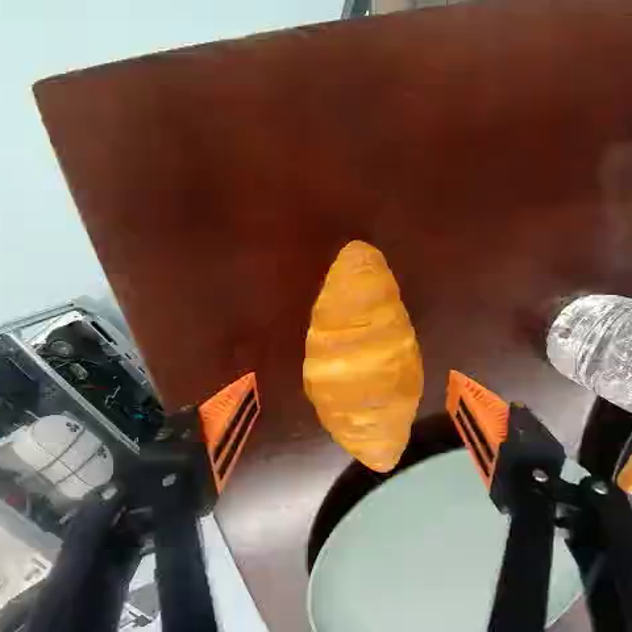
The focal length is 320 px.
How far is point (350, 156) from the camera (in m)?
0.174
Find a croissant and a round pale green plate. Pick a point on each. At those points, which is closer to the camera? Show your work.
Croissant: pixel (361, 369), depth ≈ 16.2 cm
Round pale green plate: pixel (411, 558), depth ≈ 26.0 cm
Comparison: 16.2 < 26.0
Closer: croissant
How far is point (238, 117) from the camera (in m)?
0.161
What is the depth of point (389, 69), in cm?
16.5
